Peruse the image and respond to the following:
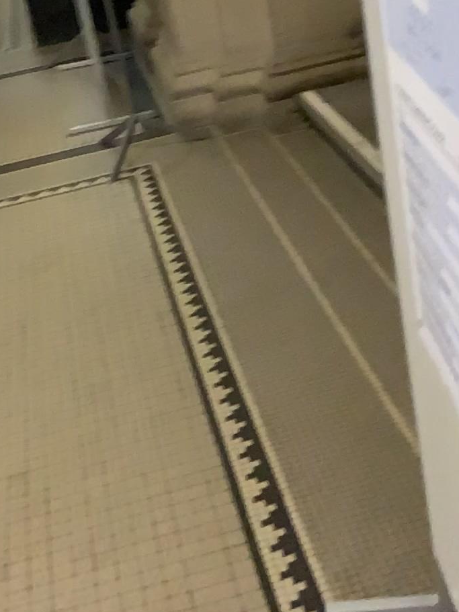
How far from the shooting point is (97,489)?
2459 mm

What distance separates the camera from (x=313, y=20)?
4280 mm

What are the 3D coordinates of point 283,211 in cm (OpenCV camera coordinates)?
(18, -32, 366)

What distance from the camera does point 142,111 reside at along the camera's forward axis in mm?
4877

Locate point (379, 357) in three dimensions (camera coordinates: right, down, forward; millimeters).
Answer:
(380, 130, 2759)

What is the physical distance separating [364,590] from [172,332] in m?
1.17

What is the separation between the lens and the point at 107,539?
2.30 metres

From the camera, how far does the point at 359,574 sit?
6.78 ft

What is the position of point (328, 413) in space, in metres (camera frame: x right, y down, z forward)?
(0.23, 0.25, 2.56)

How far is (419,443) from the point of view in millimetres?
1736

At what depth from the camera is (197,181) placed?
4.03 metres

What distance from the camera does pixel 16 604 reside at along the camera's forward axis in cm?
217

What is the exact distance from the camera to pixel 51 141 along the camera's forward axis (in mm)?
4753
